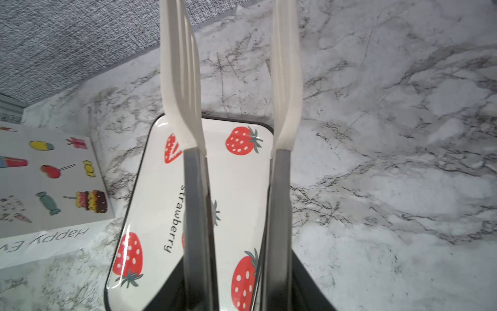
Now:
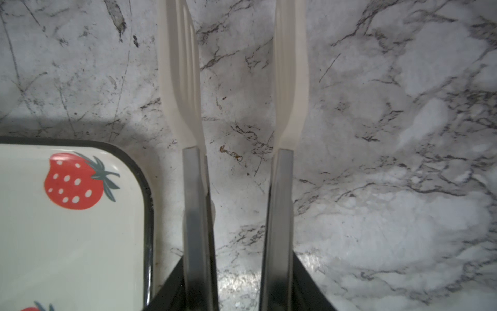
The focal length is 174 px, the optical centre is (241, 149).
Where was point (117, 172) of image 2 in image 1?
[262, 139]
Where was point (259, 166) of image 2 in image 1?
[338, 145]
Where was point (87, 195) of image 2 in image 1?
[245, 149]
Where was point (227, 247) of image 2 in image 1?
[314, 186]
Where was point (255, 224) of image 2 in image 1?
[333, 175]
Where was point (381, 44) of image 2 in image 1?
[416, 88]
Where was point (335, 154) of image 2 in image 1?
[385, 143]
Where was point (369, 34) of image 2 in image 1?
[409, 84]
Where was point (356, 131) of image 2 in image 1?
[399, 132]
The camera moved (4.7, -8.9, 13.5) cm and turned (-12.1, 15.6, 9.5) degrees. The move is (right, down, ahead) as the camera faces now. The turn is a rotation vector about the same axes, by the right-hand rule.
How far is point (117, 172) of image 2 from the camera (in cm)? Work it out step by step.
In image 1: (262, 139)
Lens distortion: small
With the camera's turn undone = (262, 139) rotated by (12.1, -15.6, -9.5) degrees = (209, 101)
Parallax in x = 209 - 117 = 92 px
Pixels from centre = 209 - 241 = -32 px
Depth = (focal length * move right - pixels from centre * move ahead) / parallax = (174 * 4.7 - (-32) * 13.5) / 92 = (817.8 - (-432)) / 92 = 1249.8 / 92 = 13.6 cm
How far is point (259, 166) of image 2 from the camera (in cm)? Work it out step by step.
In image 1: (338, 145)
Lens distortion: small
With the camera's turn undone = (338, 145) rotated by (12.1, -15.6, -9.5) degrees = (280, 98)
Parallax in y = 98 - 166 = -68 px
Pixels from centre = 98 - 149 = -51 px
Depth = (focal length * move down - pixels from centre * move ahead) / parallax = (174 * (-8.9) - (-51) * 13.5) / (-68) = (-1548.6 - (-688.5)) / (-68) = -860.1 / (-68) = 12.6 cm
